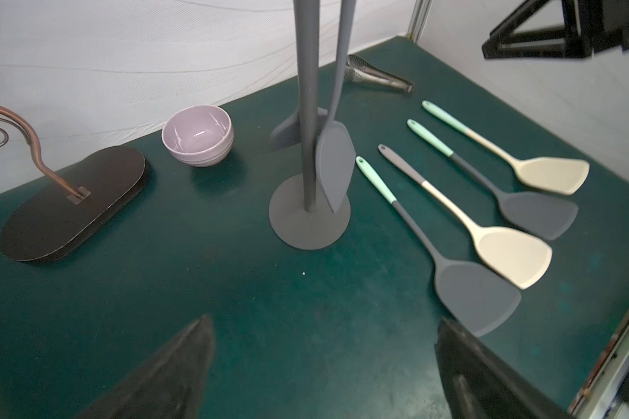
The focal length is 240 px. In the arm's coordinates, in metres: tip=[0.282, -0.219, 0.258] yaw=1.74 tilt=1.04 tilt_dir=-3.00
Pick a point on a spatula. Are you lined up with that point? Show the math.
Spatula: pixel (480, 297)
Spot straight below the gripper: (316, 353)
Gap right in the image ≈ 0.218 m
Gap up in the image ≈ 0.059 m
Image right, in the arm's axes = (cos(yaw), sin(yaw)) = (cos(1.74), sin(1.74)) = (-0.168, 0.986)
Image up, in the arm's axes = (-sin(yaw), cos(yaw)) = (-0.986, -0.168)
Move = gap right · image right + gap up · image up = 0.218 · (-0.168, 0.986) + 0.059 · (-0.986, -0.168) = (-0.095, 0.205) m
New position = tip + move = (0.282, -0.219) + (-0.095, 0.205) = (0.187, -0.014) m
Distance to move = √((-0.095)² + 0.205²) = 0.226 m
Lined up (within 0.02 m)? 0.226 ≥ 0.02, so no
